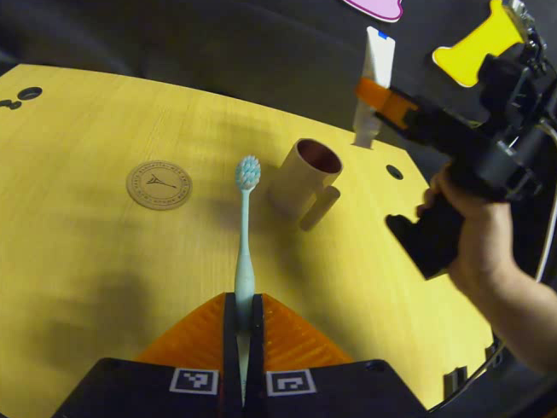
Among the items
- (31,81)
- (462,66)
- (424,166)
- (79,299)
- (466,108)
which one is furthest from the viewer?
(424,166)

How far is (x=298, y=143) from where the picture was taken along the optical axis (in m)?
0.385

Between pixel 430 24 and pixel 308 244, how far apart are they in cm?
55.4

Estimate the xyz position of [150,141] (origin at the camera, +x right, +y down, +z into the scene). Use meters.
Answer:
(-0.209, -0.124, 0.399)

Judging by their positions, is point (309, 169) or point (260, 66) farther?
point (260, 66)

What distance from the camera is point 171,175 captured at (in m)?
0.375

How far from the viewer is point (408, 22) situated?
38.0cm

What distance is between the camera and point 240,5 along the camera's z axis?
0.349 meters

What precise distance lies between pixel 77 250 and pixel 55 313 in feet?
0.293

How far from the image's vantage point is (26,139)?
0.911 feet

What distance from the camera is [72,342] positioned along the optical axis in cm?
18.1

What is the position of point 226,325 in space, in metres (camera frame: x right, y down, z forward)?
(-0.021, 0.059, 0.110)

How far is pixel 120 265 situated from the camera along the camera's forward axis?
0.261 metres

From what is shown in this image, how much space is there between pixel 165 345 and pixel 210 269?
0.225m

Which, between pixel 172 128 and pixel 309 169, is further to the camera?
pixel 172 128

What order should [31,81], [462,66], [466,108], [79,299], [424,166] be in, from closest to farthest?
[79,299]
[31,81]
[462,66]
[466,108]
[424,166]

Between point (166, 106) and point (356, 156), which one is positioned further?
point (356, 156)

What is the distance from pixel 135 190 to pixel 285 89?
0.410 meters

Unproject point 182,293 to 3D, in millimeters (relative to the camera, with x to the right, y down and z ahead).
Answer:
(-102, 108, 276)

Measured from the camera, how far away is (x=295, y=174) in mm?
371

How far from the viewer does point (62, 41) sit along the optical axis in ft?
1.055

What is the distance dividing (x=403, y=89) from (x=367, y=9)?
0.804 feet

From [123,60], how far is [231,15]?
10.11 inches
